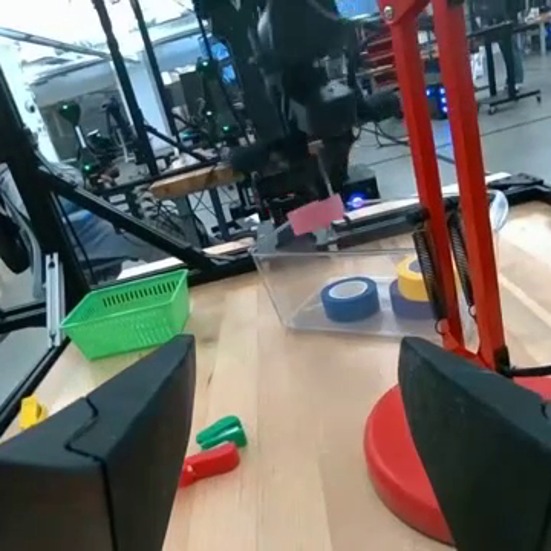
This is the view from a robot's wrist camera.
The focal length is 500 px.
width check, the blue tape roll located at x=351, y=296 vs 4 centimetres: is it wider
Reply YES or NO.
YES
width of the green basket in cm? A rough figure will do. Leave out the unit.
16
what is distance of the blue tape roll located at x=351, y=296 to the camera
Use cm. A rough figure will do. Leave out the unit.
49
